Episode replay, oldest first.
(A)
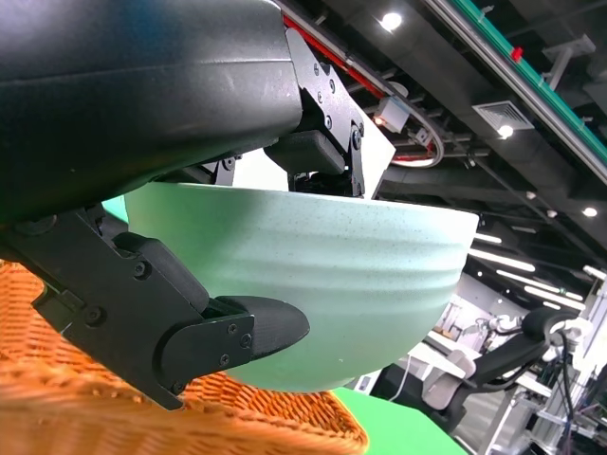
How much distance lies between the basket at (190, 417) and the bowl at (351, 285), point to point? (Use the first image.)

0.141 m

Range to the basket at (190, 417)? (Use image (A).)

0.199 m

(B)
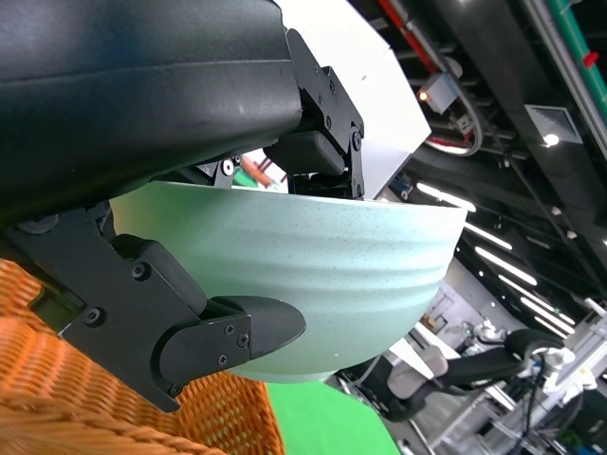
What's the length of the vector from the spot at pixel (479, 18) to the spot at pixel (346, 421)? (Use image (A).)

3.446 m

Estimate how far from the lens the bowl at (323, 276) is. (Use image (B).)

0.154 m

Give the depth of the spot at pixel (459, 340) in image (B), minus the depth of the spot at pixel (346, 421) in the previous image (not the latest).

2.074 m

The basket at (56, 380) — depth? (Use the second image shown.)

0.275 m

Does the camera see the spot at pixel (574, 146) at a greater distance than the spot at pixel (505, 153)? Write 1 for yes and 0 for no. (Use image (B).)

0

